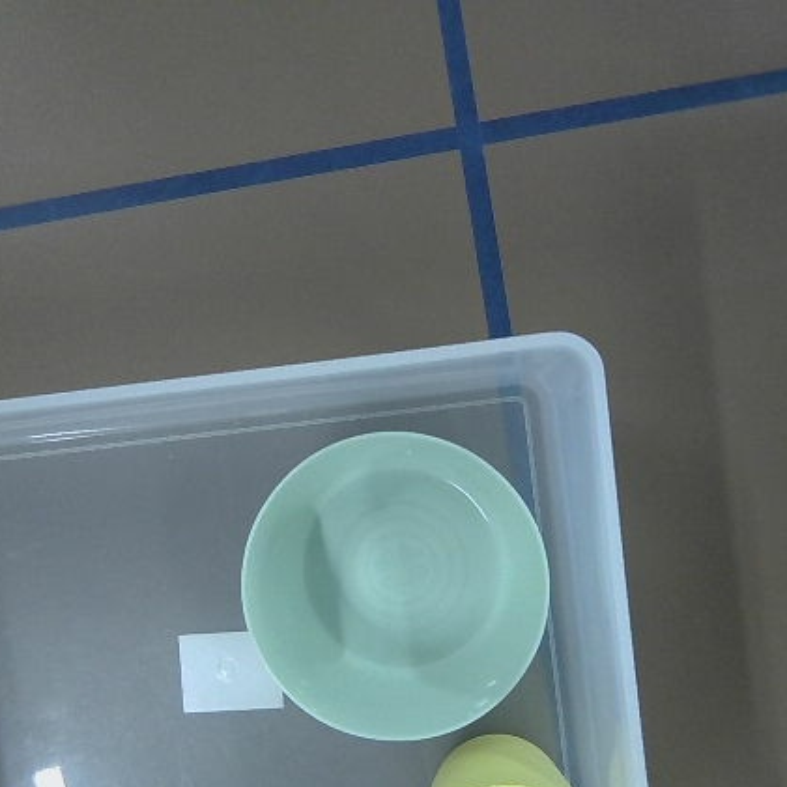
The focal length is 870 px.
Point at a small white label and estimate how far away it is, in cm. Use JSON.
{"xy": [225, 673], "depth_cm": 38.5}
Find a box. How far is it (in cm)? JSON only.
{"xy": [25, 559], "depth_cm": 38.7}
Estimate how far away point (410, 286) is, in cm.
37.8
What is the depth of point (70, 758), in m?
0.389
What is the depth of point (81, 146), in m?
0.382
